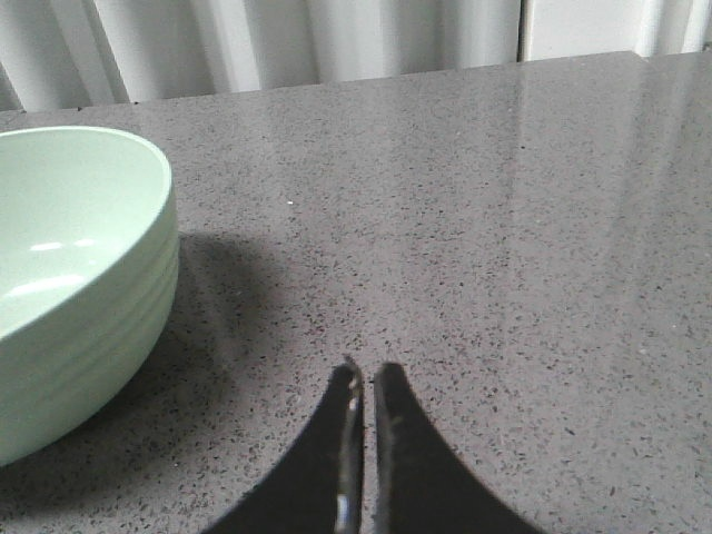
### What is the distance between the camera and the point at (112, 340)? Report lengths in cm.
About 20.9 cm.

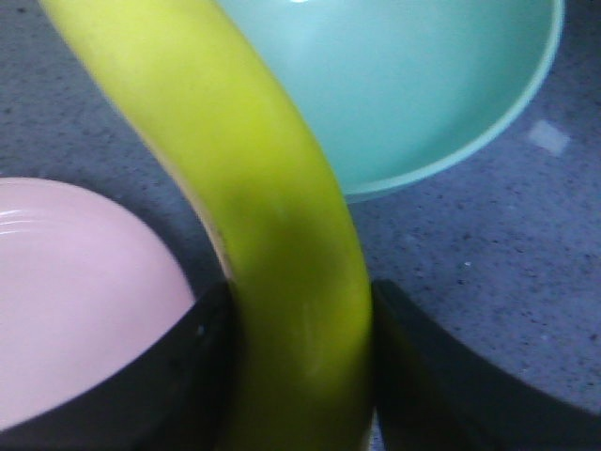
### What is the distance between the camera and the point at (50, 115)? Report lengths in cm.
About 25.9 cm.

